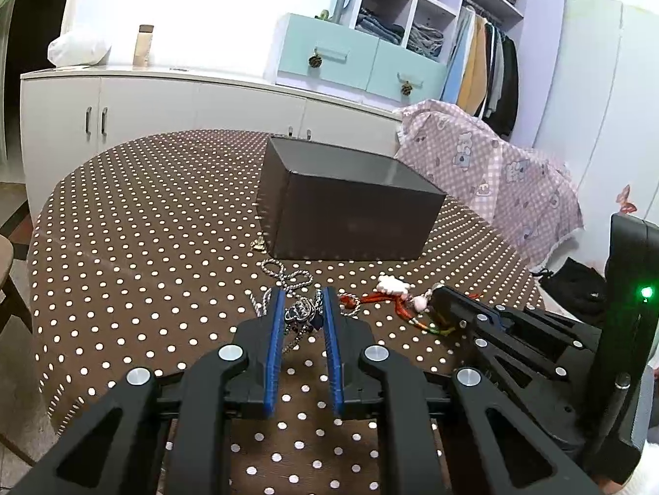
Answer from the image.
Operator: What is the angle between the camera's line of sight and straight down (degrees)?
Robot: Roughly 59 deg.
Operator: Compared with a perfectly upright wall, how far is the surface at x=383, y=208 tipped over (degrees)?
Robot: Roughly 2 deg.
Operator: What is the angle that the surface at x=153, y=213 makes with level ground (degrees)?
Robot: Roughly 0 deg.
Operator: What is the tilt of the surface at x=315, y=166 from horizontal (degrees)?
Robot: Roughly 2 deg.
